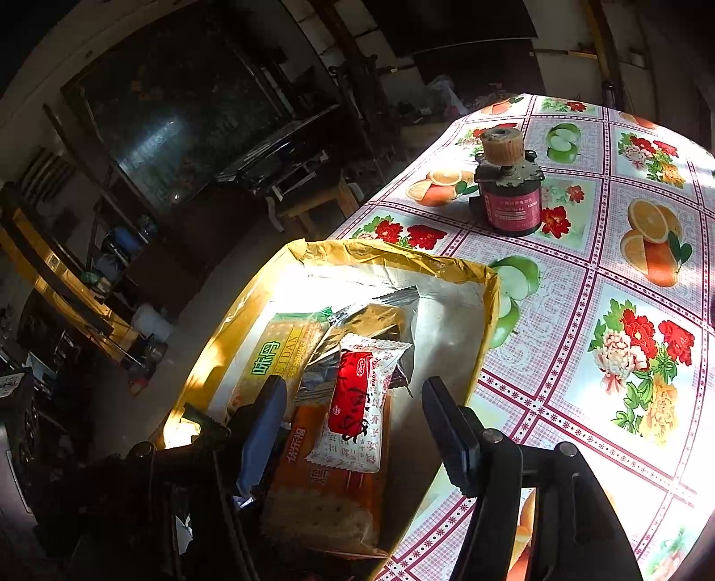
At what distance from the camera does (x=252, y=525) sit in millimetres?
100

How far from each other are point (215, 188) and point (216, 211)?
0.24 metres

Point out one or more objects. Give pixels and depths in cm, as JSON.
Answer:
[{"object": "wooden cap", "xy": [502, 147], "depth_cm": 15.0}, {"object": "small red-and-white packet", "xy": [358, 402], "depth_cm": 12.4}, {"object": "orange cracker packet", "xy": [322, 483], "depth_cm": 11.3}, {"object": "yellow-rimmed tray", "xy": [384, 255], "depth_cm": 20.6}]

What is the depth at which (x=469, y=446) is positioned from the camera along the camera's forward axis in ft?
0.23

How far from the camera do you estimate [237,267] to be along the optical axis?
2293 mm

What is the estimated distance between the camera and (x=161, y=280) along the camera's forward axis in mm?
2227

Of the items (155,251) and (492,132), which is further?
(155,251)

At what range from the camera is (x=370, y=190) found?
6.224 feet

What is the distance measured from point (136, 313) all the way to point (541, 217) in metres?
3.03

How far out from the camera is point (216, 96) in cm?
204.0

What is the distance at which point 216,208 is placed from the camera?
244.5 cm

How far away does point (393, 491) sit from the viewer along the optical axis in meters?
0.13

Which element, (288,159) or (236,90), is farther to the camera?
(236,90)

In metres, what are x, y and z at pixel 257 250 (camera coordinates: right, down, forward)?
(-0.854, -0.519, 2.300)

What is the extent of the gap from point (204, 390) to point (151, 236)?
2.71 m

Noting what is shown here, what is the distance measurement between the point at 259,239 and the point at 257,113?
1.61m

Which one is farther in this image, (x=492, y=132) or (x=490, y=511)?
(x=492, y=132)

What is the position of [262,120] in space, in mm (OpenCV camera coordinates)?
(-1046, -2168, 2496)
